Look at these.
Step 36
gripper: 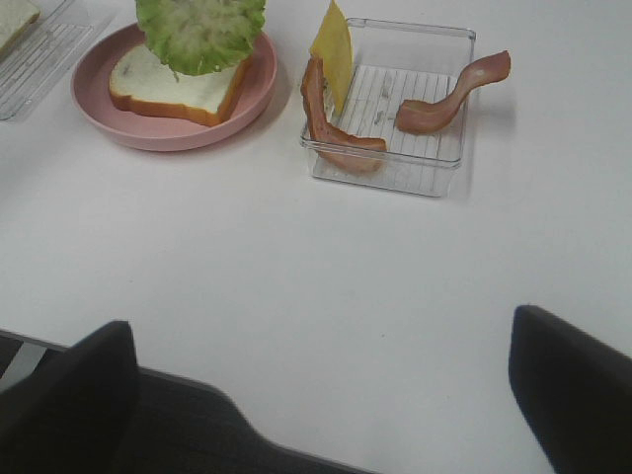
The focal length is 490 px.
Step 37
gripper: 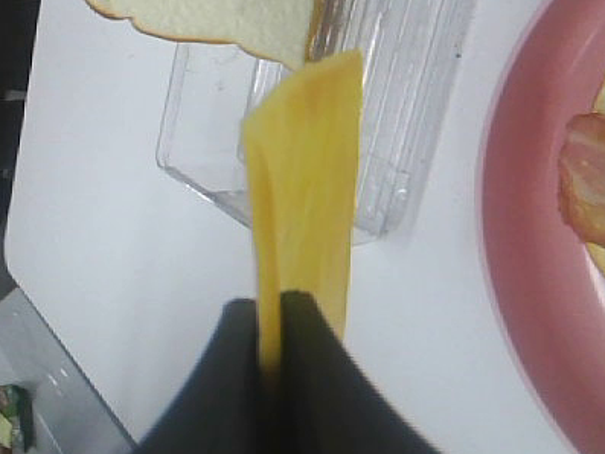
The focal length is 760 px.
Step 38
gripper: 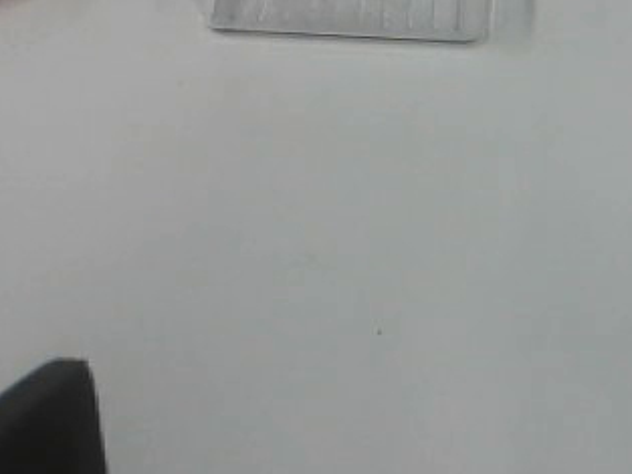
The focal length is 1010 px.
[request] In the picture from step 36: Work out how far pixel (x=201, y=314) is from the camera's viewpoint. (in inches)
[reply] 14.3 in from the camera.
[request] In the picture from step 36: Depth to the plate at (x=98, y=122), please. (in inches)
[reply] Roughly 17.6 in.
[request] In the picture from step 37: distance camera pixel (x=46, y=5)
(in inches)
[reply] About 24.8 in.
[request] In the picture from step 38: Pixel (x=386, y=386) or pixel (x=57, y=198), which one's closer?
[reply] Pixel (x=386, y=386), by the look of it.
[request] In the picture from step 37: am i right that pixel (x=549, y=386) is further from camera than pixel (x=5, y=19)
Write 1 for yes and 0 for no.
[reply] 0
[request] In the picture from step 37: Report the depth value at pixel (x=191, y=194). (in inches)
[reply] About 18.6 in.
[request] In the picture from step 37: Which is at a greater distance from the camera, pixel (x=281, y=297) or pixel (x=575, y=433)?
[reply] That's pixel (x=575, y=433).
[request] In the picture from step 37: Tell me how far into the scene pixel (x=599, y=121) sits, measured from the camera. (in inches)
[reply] Looks like 9.4 in.
